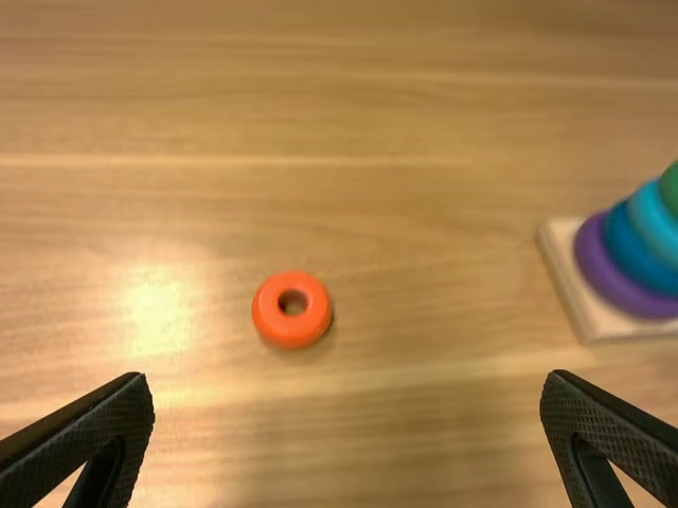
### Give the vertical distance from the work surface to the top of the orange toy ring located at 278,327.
2.0 centimetres.

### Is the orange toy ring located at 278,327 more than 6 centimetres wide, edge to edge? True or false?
False.

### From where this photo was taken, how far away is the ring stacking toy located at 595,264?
24.6 centimetres.

